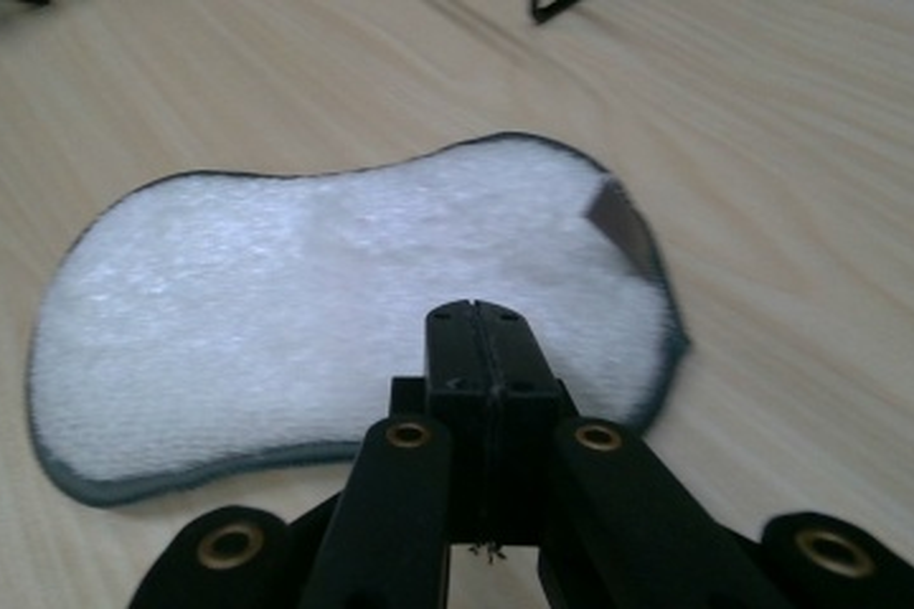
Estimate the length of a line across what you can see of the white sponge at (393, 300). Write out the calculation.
Physical size ≈ 15.7 cm
Opposite edges: (34, 356), (631, 264)
Apparent size = sqrt((631 - 34)^2 + (356 - 264)^2) = 604 px
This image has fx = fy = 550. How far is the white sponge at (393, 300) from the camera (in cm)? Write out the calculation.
Distance = focal length * physical size / apparent size = 550 * 15.7 / 604 = 14.3 cm
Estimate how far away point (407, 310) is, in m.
0.135
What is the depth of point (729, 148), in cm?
16.9
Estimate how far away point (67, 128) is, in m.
0.208
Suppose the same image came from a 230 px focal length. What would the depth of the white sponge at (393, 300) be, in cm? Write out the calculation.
Distance = focal length * physical size / apparent size = 230 * 15.7 / 604 = 6.0 cm
